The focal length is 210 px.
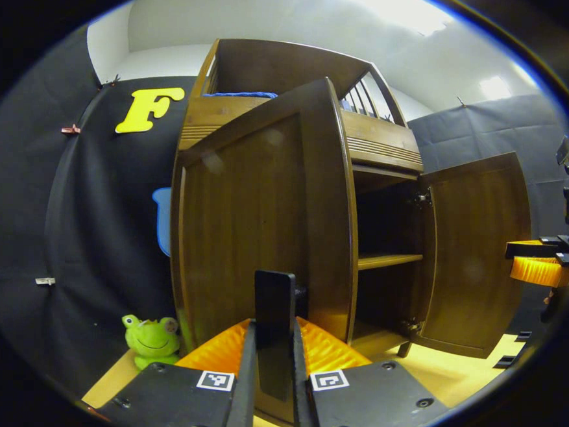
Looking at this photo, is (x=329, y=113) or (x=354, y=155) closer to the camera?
(x=329, y=113)

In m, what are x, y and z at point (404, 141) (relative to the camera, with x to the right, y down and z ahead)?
(0.315, -0.215, 0.446)

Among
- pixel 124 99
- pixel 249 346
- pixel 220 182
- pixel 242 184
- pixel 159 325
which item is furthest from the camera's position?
pixel 124 99

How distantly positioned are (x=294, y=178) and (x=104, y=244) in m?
0.804

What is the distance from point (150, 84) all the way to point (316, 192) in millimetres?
1155

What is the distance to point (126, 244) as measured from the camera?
597mm

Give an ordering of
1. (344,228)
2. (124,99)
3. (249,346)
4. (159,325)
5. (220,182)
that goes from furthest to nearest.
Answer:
1. (124,99)
2. (159,325)
3. (220,182)
4. (344,228)
5. (249,346)

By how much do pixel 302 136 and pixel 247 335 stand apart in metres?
0.166

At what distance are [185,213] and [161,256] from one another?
0.487 metres

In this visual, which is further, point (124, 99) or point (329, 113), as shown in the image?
point (124, 99)

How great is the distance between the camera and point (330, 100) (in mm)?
135

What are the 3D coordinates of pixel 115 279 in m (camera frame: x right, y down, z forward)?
(-0.637, 0.277, 0.553)

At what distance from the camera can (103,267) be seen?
53.9 cm

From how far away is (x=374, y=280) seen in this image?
24.60 inches

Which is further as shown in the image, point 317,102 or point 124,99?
point 124,99

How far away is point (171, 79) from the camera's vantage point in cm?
74.3

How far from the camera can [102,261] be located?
0.541 metres

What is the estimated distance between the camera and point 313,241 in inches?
5.59

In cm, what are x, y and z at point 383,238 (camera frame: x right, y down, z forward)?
(31.9, 8.8, 61.1)

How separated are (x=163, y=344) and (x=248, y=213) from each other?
0.424 metres

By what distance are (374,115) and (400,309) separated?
72.2cm

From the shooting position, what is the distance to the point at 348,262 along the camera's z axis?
12.2 centimetres

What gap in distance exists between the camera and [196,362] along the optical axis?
0.069m
